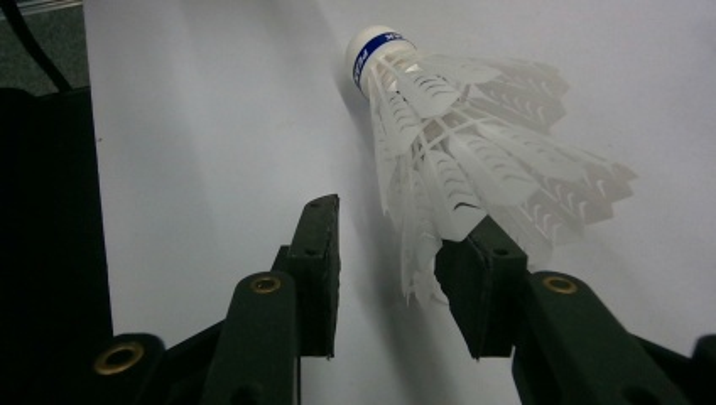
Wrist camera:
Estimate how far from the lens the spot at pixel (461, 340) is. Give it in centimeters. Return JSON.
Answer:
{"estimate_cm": 11.7}
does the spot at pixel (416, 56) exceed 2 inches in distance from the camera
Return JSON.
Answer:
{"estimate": true}
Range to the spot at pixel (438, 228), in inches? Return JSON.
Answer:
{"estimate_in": 3.1}
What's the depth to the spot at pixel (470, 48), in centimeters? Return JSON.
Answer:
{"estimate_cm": 17.3}
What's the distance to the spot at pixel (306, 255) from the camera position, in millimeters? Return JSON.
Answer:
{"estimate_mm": 73}
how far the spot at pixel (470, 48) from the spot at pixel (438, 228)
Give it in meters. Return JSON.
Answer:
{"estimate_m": 0.129}
